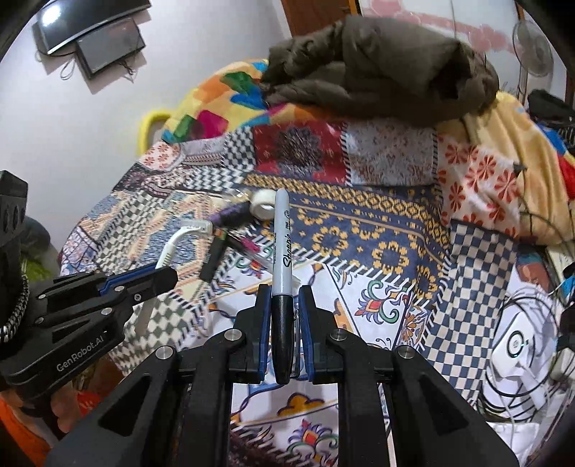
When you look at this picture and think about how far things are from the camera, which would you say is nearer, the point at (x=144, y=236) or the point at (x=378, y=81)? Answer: I'd say the point at (x=378, y=81).
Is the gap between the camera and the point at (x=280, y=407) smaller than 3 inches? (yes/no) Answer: no
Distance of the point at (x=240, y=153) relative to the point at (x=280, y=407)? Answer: Estimated: 18.6 inches.
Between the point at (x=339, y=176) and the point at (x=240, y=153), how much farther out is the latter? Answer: Something like 4.1 inches.
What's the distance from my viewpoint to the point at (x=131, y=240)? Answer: 14.5 inches.
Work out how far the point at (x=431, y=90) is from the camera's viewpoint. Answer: The depth is 6.3 inches.
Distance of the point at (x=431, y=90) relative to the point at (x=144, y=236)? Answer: Around 19.5 inches.
